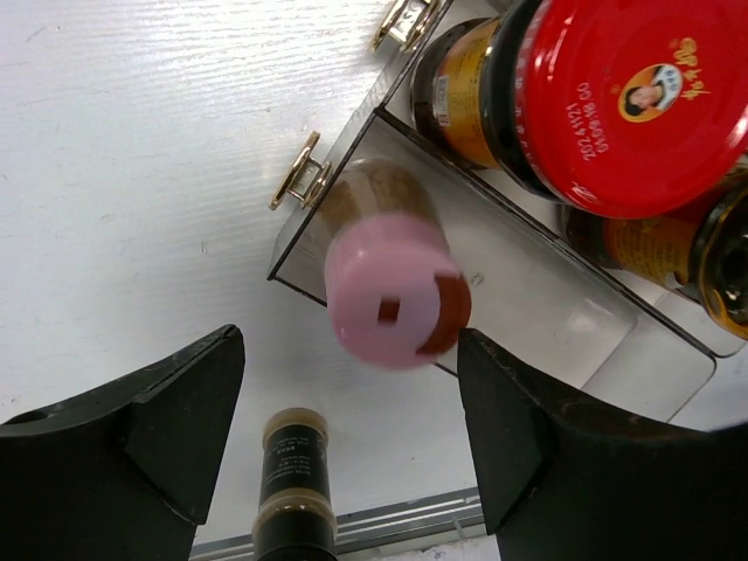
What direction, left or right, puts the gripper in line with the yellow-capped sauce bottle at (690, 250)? right
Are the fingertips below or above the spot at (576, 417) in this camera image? above
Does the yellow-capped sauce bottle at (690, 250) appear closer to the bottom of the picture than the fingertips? no
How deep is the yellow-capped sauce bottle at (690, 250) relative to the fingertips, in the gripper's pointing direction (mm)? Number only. 36
